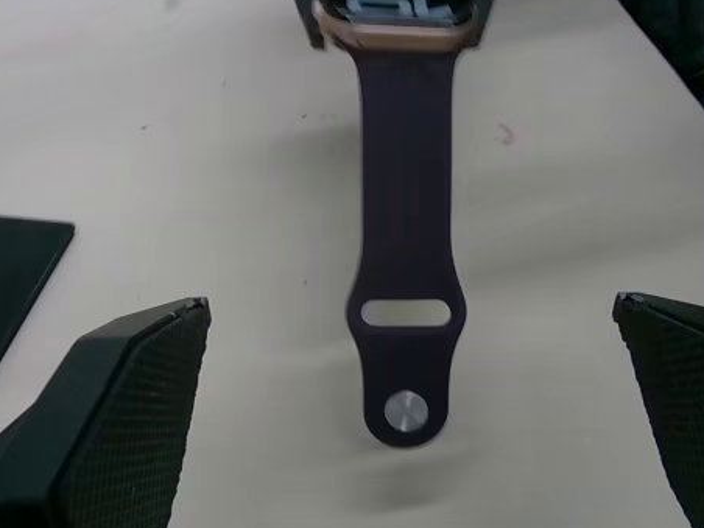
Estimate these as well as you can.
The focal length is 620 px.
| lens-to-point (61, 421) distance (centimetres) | 6 |
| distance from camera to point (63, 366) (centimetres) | 7 |
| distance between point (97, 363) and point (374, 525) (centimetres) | 10 |
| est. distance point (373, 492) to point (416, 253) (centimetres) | 6 |
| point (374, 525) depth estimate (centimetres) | 15 |
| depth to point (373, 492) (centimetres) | 15 |
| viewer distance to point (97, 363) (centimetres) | 7 |
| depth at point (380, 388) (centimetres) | 14 |
